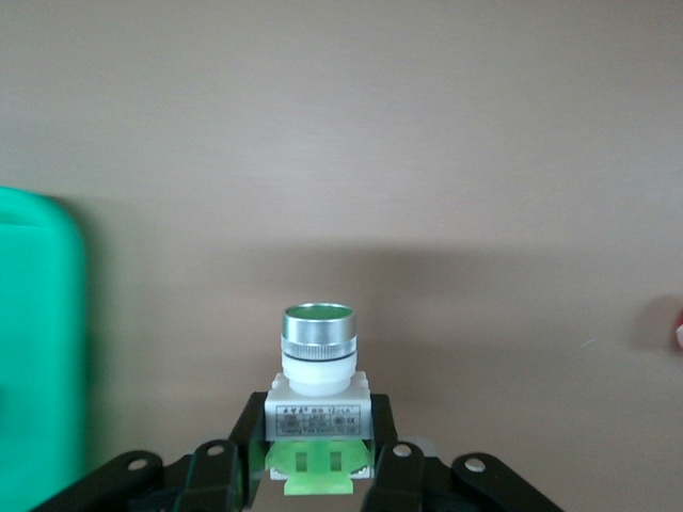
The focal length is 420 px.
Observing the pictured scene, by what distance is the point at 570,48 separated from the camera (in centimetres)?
23.7

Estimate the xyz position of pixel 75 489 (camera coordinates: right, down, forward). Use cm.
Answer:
(-6.5, 5.5, 9.8)

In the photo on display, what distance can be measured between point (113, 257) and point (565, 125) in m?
0.288

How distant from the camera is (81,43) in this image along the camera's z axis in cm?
24.5

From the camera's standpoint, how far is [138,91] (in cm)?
24.8

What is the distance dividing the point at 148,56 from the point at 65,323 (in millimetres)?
165

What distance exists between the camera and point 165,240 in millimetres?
259

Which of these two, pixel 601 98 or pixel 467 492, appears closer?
pixel 467 492

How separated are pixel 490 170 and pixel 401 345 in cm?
12.1

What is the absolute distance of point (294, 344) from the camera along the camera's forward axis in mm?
149

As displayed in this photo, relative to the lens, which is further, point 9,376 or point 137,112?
point 9,376

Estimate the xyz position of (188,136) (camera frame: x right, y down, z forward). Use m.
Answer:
(-0.095, -0.076, 0.250)

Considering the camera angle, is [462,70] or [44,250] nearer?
[462,70]

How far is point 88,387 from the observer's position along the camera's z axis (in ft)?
0.894

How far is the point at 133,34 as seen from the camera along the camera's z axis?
0.244m

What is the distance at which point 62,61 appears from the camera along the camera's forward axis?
0.810 feet

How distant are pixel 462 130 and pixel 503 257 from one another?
81 mm

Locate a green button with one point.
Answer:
[318, 388]
